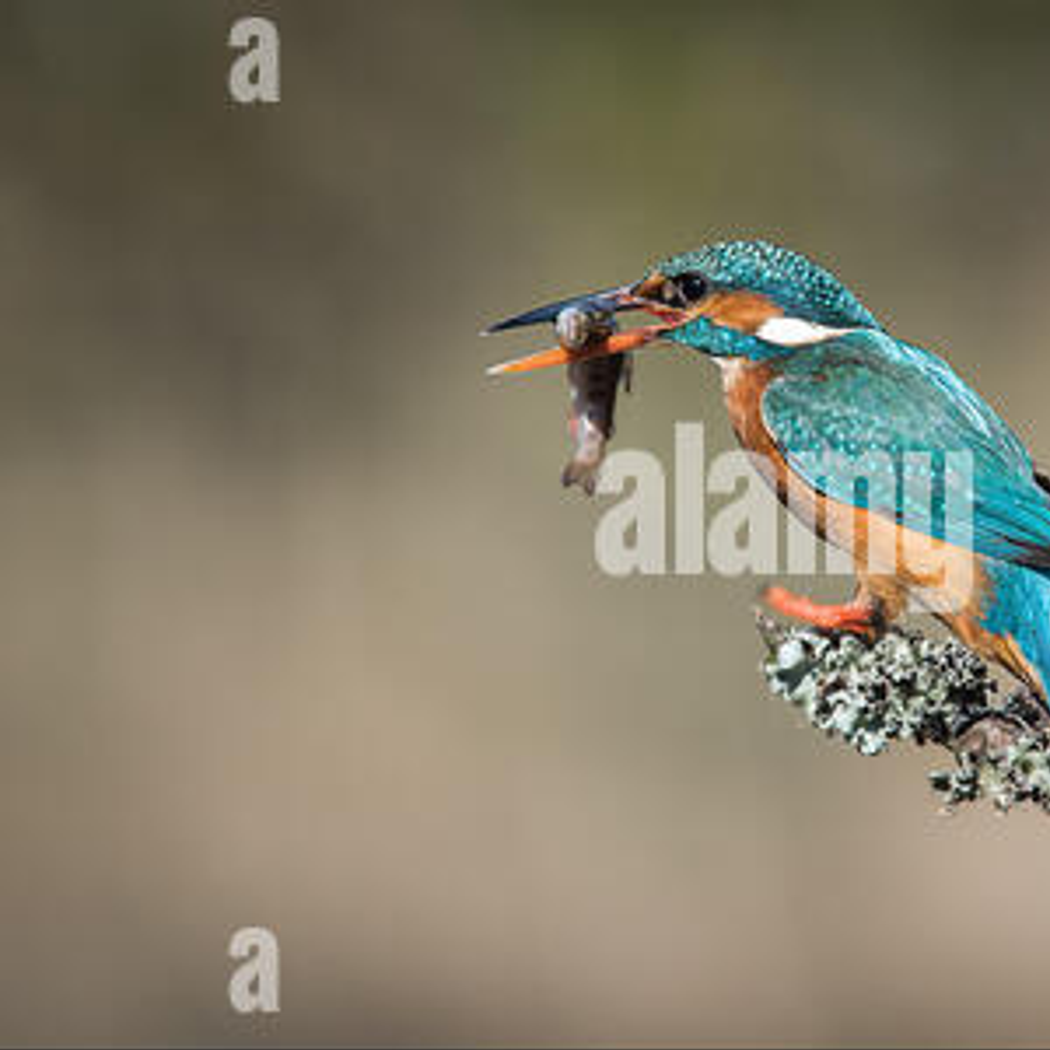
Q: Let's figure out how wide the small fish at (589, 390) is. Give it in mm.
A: ~13 mm
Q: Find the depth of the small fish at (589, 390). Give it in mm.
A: ~492 mm
